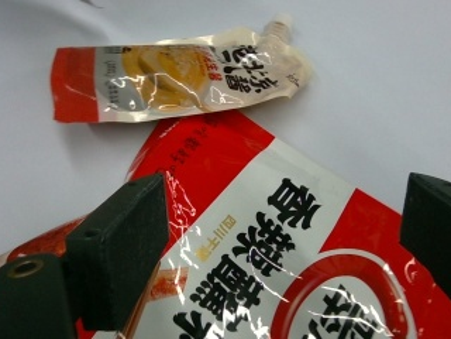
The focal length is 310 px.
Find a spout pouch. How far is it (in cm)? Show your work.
Position in the image: (179, 69)
Edges: (52, 92), (303, 56)
Apparent span = sqrt((303 - 52)^2 + (92 - 56)^2) = 254 px
True span: about 16.1 cm
Distance from the camera = focal length * true span / apparent span = 310 * 16.1 / 254 = 19.6 cm
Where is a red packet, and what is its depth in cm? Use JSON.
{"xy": [278, 254], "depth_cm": 15.3}
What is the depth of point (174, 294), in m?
0.13
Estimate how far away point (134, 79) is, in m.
0.17
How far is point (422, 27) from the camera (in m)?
0.28
